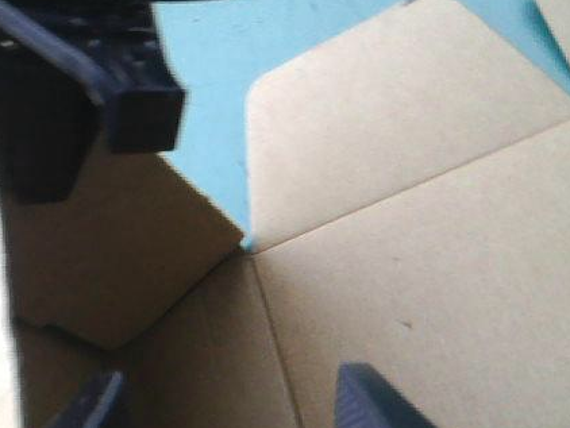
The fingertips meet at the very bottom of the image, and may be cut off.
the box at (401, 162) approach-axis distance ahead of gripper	8.0 inches.
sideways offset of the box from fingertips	3.3 inches to the right.
